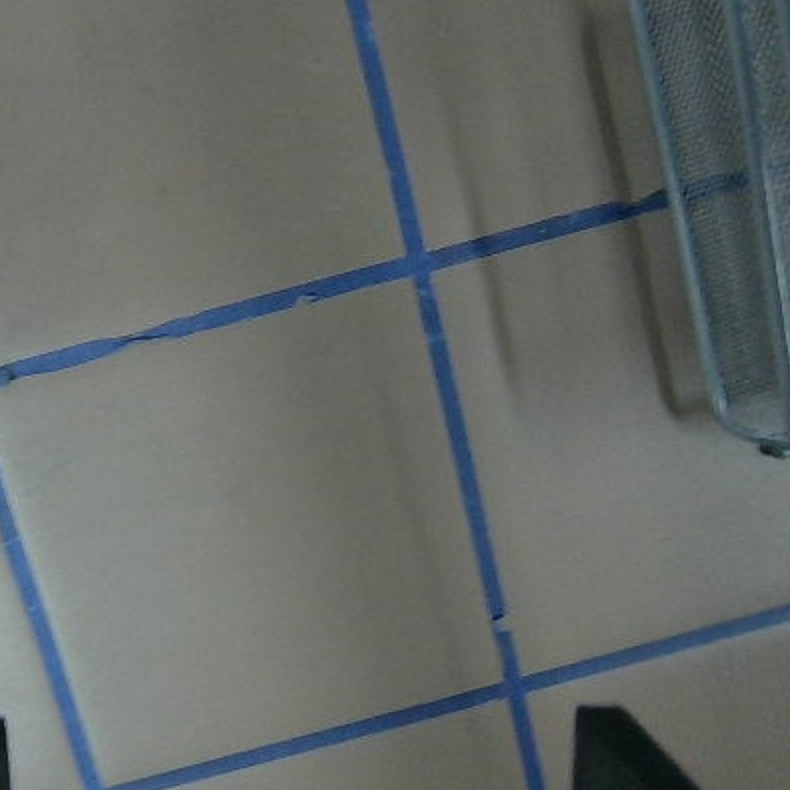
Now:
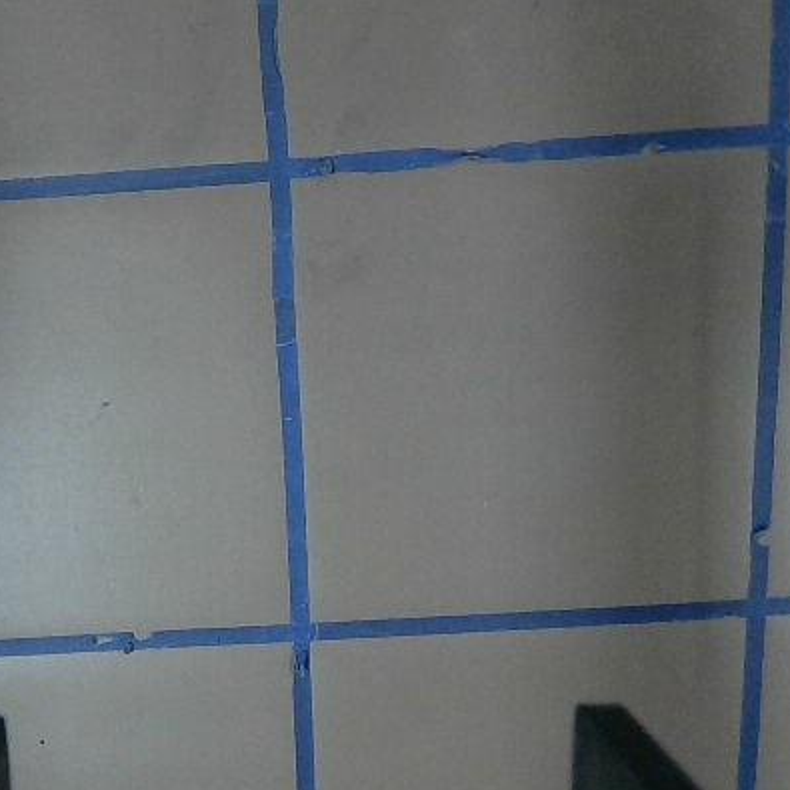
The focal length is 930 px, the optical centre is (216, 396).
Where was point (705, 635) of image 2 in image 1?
[471, 722]
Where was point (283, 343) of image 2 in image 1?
[7, 542]
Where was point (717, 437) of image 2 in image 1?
[434, 543]
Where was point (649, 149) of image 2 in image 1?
[301, 300]
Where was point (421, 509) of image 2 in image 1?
[176, 664]
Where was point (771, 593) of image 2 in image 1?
[523, 671]
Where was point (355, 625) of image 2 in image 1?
[143, 781]
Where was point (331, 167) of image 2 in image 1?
[9, 374]
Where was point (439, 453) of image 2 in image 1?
[180, 610]
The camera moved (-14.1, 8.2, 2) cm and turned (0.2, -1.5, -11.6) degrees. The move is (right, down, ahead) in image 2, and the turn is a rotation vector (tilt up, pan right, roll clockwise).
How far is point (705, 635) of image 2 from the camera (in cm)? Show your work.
Same point in image 1: (471, 722)
Lens distortion: small
Without the rotation = (471, 722) rotated by (-0.2, 1.5, 11.6) degrees = (426, 775)
Parallax in x = 426 - 705 = -279 px
Pixels from centre = 426 - 216 = 210 px
Depth = (focal length * move right - pixels from centre * move ahead) / parallax = (930 * (-14.1) - 210 * 2) / (-279) = (-13113 - 420) / (-279) = -13533 / (-279) = 48.5 cm
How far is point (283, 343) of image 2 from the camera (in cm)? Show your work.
Same point in image 1: (7, 542)
Lens distortion: small
Without the rotation = (7, 542) rotated by (-0.2, 1.5, 11.6) degrees = (7, 502)
Parallax in x = 7 - 283 = -276 px
Pixels from centre = 7 - 216 = -209 px
Depth = (focal length * move right - pixels from centre * move ahead) / parallax = (930 * (-14.1) - (-209) * 2) / (-276) = (-13113 - (-418)) / (-276) = -12695 / (-276) = 46.0 cm
